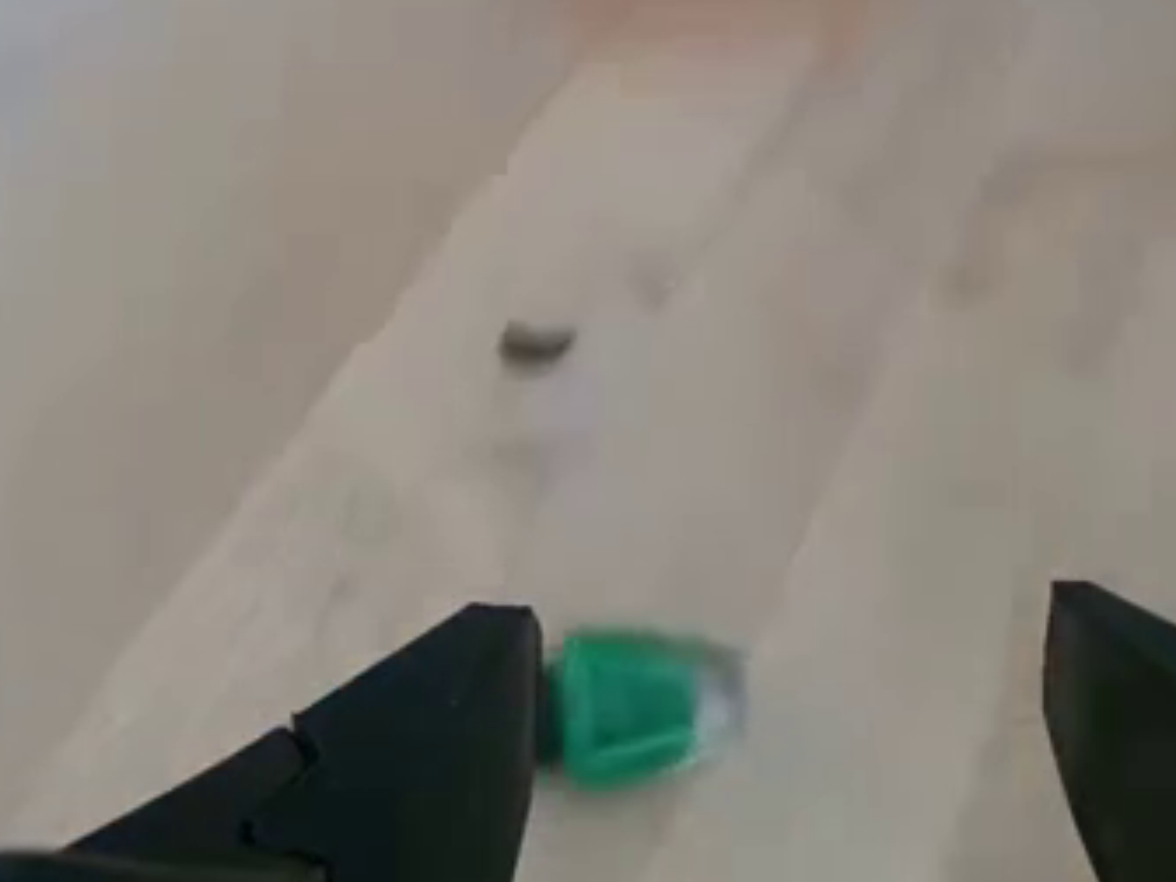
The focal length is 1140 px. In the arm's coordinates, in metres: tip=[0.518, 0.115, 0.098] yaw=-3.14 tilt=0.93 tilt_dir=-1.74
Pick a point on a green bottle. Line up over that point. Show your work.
Green bottle: at (628, 701)
Spot straight below the gripper: (625, 837)
Gap right in the picture: about -0.002 m
Gap up in the picture: about 0.018 m
Picture right, in the arm's axes = (cos(yaw), sin(yaw)) = (cos(-3.14), sin(-3.14)) = (-1.000, -0.002)
Picture up, in the arm's axes = (-sin(yaw), cos(yaw)) = (0.002, -1.000)
Move = gap right * picture right + gap up * picture up = -0.002 * (-1.000, -0.002) + 0.018 * (0.002, -1.000) = (0.002, -0.018) m
Goal = tip + move = (0.518, 0.115) + (0.002, -0.018) = (0.520, 0.097) m
Length of the move = sqrt(0.002^2 + (-0.018)^2) = 0.018 m
Lined up before the move (within 0.02 m)? 0.018 < 0.02, so yes
